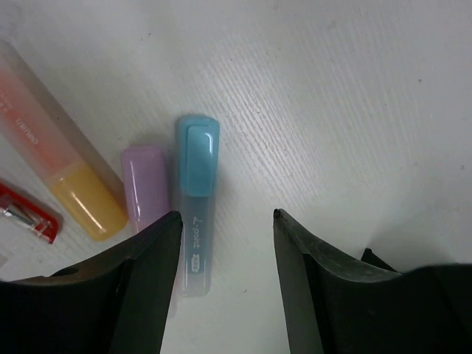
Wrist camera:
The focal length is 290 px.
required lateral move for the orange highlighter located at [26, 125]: Left
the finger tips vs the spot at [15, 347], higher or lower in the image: Higher
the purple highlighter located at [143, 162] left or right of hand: Left
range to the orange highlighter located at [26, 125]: 14.2 centimetres
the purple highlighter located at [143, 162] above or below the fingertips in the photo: Above
